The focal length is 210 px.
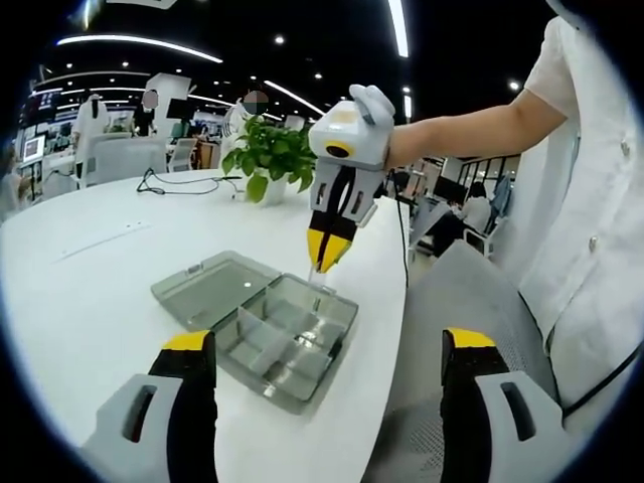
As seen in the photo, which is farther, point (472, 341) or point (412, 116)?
point (412, 116)

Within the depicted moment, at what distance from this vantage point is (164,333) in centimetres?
18.2

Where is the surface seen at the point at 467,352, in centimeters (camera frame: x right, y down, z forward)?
(6.4, 5.1, 7.1)

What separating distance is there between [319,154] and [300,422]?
276 millimetres

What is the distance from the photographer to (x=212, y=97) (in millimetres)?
4065

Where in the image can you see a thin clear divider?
[317,285]

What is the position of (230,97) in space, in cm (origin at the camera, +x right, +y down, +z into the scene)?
(-250.6, -375.5, 421.6)

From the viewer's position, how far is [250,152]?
24.47 inches

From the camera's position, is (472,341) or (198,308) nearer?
(472,341)

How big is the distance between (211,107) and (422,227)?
563.3 cm

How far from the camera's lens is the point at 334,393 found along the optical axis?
0.187 meters

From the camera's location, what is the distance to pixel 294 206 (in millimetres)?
783

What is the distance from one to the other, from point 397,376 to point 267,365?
0.560 ft

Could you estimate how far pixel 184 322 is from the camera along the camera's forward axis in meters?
0.181

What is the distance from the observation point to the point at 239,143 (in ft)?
2.127

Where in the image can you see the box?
[273,381]

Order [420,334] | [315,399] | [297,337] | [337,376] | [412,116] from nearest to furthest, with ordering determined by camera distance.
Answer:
1. [315,399]
2. [337,376]
3. [297,337]
4. [420,334]
5. [412,116]

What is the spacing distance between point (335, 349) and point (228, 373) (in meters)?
0.119

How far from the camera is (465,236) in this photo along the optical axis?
2.149 metres
